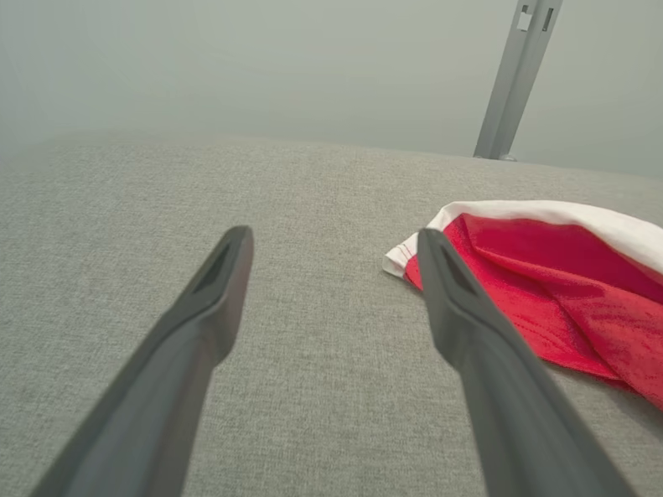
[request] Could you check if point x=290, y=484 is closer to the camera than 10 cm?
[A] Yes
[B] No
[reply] B
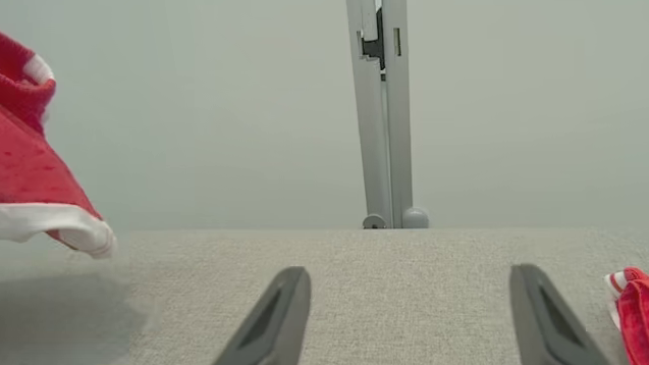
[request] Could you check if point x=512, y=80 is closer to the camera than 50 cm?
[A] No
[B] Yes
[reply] A
